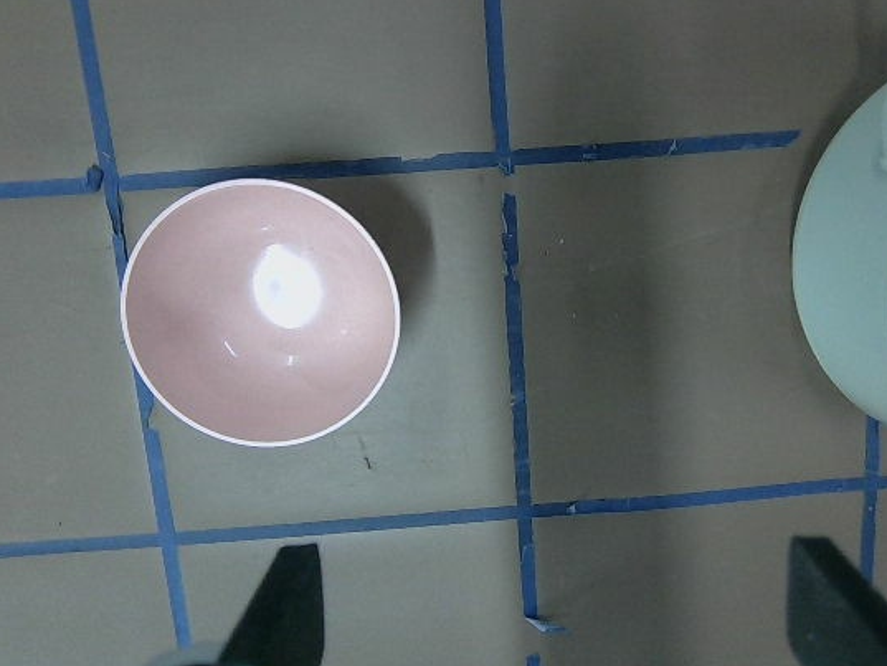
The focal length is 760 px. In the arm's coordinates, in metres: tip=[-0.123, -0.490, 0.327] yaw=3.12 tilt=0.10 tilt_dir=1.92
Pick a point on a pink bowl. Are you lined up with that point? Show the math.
Pink bowl: at (263, 313)
Where the gripper would land: (490, 274)
Offset right in the picture ≈ -0.140 m
Offset up in the picture ≈ -0.021 m
Picture right, in the arm's axes = (cos(yaw), sin(yaw)) = (cos(3.12), sin(3.12)) = (-1.000, 0.022)
Picture up, in the arm's axes = (-sin(yaw), cos(yaw)) = (-0.022, -1.000)
Move = offset right × picture right + offset up × picture up = -0.140 × (-1.000, 0.022) + (-0.021) × (-0.022, -1.000) = (0.140, 0.018) m
Goal = tip + move = (-0.123, -0.490) + (0.140, 0.018) = (0.017, -0.472) m
Length of the move = √(0.140² + 0.018²) = 0.141 m
Lined up (within 0.02 m)? 0.141 ≥ 0.02, so no
